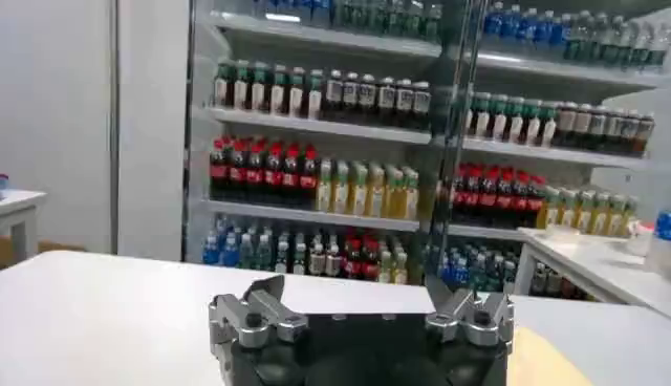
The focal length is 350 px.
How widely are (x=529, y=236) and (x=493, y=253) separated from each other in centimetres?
36.6

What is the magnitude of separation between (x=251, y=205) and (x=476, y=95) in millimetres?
1032

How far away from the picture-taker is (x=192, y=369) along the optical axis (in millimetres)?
390

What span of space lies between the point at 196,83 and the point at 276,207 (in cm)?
54.1

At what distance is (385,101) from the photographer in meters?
1.405

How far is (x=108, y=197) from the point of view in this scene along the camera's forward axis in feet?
6.548

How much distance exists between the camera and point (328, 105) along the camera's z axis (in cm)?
140.8

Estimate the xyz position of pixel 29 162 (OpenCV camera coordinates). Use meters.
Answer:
(-1.737, -0.201, 1.945)

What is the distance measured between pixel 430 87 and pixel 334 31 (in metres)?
0.449

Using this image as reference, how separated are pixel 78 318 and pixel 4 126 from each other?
2156 millimetres

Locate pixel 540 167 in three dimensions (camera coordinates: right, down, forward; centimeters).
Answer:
(104.8, -15.5, 176.8)

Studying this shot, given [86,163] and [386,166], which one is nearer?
[386,166]

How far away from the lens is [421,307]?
0.600 m

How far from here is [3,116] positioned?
1.894 m

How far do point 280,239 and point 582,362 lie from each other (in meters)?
1.157

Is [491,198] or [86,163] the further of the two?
[86,163]

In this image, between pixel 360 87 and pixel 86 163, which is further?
pixel 86 163

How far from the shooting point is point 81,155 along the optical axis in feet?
6.404

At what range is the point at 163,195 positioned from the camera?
202.1 cm

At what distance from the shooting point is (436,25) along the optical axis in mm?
1396

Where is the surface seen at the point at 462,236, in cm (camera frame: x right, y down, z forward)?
(60.7, 18.7, 166.1)
